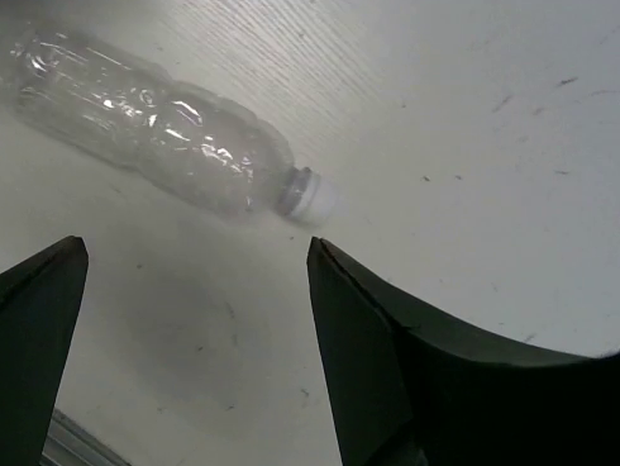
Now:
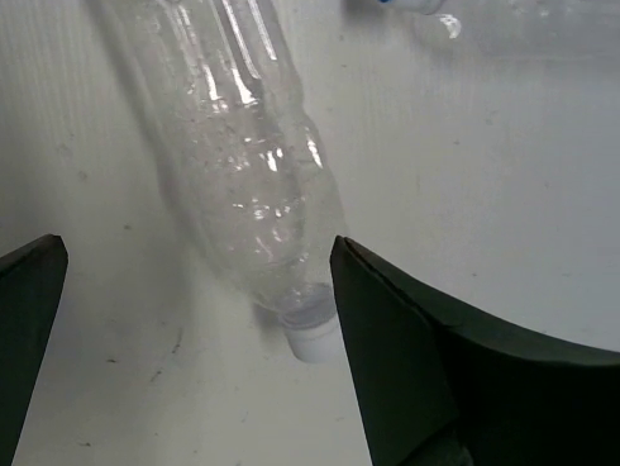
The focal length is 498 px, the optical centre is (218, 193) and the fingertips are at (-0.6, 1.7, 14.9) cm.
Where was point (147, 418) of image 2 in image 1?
[252, 369]
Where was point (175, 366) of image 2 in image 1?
[240, 325]
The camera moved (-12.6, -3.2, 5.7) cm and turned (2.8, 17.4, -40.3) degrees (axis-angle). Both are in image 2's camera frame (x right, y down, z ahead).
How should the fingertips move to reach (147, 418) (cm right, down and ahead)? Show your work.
In image 1: (252, 369)
Lens distortion: small
With the camera's turn undone = (252, 369) rotated by (-2.8, -17.4, 40.3) degrees = (-33, 332)
Disparity in x = -33 − 147 = -180 px
Pixels from centre = -33 − 218 = -251 px
Depth = (focal length × move right − pixels from centre × move ahead) / disparity = (498 × (-12.6) − (-251) × 5.7) / (-180) = (-6274.8 − (-1430.7)) / (-180) = -4844.1 / (-180) = 26.9 cm
Right of the camera = (x − centre x) × depth / focal length = (147 − 218) × 26.9 / 498 = -3.8 cm
Down from the camera = (y − centre y) × depth / focal length = (418 − 193) × 26.9 / 498 = 12.2 cm
Offset = (right, down, depth) − fingertips = (-3.8, 12.2, 26.9) − (-0.6, 1.7, 14.9) = (-3.2, 10.5, 12.0) cm
Between the fingers? no
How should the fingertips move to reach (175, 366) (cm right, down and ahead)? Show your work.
In image 1: (240, 325)
Lens distortion: small
With the camera's turn undone = (240, 325) rotated by (-2.8, -17.4, 40.3) degrees = (-11, 286)
Disparity in x = -11 − 175 = -186 px
Pixels from centre = -11 − 218 = -229 px
Depth = (focal length × move right − pixels from centre × move ahead) / disparity = (498 × (-12.6) − (-229) × 5.7) / (-186) = (-6274.8 − (-1305.3)) / (-186) = -4969.5 / (-186) = 26.7 cm
Right of the camera = (x − centre x) × depth / focal length = (175 − 218) × 26.7 / 498 = -2.3 cm
Down from the camera = (y − centre y) × depth / focal length = (366 − 193) × 26.7 / 498 = 9.3 cm
Offset = (right, down, depth) − fingertips = (-2.3, 9.3, 26.7) − (-0.6, 1.7, 14.9) = (-1.7, 7.6, 11.8) cm
Between the fingers? no
